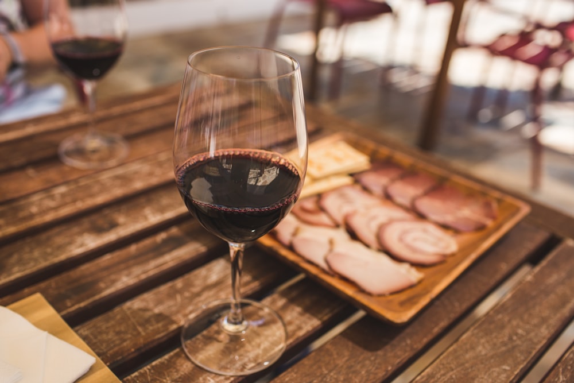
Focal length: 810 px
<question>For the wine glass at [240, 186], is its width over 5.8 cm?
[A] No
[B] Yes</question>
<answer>[B]</answer>
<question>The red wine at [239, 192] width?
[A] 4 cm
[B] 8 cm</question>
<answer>[B]</answer>
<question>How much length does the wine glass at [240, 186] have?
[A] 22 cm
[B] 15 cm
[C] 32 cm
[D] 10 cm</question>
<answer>[A]</answer>
